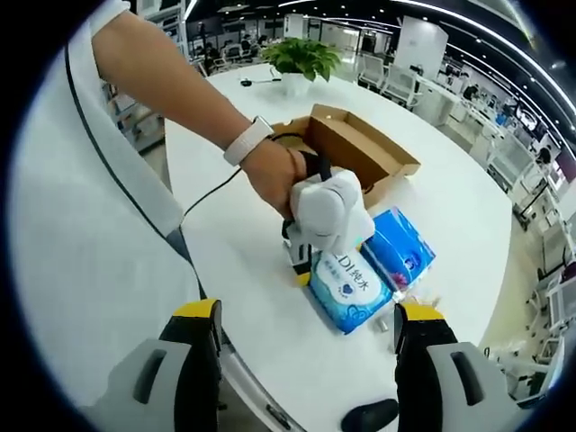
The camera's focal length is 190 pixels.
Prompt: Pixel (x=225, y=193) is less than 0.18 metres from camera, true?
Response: No

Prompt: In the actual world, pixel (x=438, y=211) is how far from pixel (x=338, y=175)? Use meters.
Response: It comes to 0.417 metres.

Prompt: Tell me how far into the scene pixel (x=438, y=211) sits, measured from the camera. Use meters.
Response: The camera is 0.420 metres from pixel (x=438, y=211).

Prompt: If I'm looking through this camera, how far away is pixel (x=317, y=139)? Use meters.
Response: That's 0.481 metres.

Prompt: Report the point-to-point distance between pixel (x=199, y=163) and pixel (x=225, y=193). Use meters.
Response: Approximately 0.171 metres.

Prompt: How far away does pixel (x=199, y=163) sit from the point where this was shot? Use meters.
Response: It's roughly 0.486 metres from the lens.

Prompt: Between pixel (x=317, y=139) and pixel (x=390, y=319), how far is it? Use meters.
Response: My estimate is 0.455 metres.

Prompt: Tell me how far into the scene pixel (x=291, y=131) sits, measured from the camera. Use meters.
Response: The camera is 0.480 metres from pixel (x=291, y=131).

